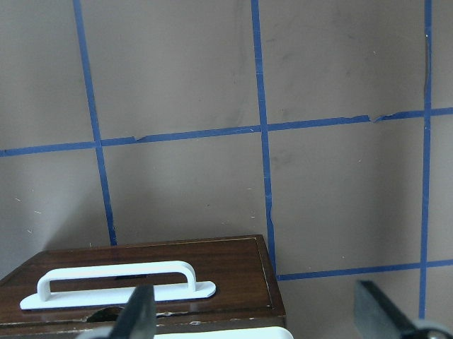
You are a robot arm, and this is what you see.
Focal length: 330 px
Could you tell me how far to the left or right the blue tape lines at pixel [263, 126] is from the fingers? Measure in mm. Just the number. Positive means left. -39
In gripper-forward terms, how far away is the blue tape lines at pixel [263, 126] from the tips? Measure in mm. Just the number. 330
